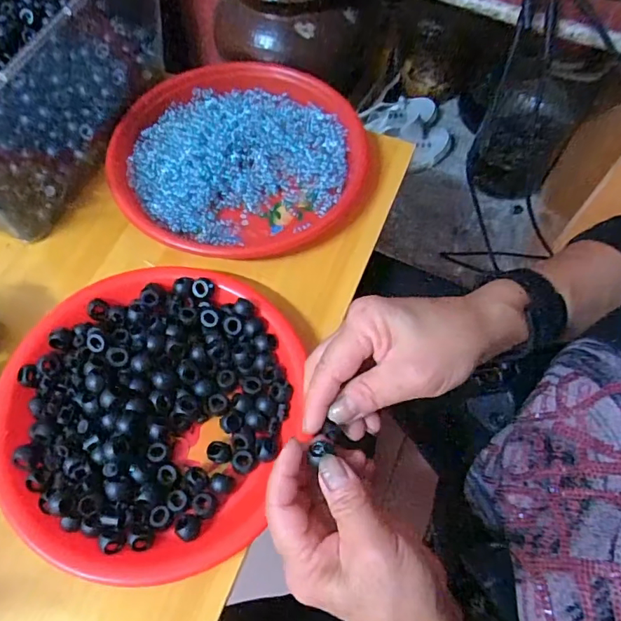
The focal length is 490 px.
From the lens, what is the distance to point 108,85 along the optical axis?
47.4cm

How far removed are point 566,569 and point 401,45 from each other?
110.1 centimetres

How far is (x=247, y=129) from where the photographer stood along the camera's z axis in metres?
0.489

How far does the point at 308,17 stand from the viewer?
938mm

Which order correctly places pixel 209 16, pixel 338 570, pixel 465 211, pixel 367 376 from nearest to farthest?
pixel 338 570 → pixel 367 376 → pixel 465 211 → pixel 209 16

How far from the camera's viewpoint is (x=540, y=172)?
1004mm

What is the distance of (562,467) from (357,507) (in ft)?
0.337

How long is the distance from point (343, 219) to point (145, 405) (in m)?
0.243

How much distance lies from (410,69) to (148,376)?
3.471 feet

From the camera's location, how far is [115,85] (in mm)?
478

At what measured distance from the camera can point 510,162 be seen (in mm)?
1007

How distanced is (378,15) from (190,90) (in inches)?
24.96

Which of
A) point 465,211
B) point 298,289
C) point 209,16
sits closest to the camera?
point 298,289

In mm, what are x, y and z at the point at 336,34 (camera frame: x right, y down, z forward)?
(50, -551, 1017)

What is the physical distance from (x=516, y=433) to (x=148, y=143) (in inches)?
16.57

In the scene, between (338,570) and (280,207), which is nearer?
(338,570)

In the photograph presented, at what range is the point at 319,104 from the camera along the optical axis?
515 mm

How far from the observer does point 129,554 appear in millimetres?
306

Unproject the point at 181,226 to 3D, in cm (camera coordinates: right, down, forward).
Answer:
(-11.7, -7.6, 44.2)

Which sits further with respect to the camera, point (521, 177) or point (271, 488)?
point (521, 177)

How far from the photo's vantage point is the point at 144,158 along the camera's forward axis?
1.562ft

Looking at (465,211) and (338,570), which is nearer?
(338,570)

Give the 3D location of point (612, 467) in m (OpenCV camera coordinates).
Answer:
(0.135, 0.070, 0.224)
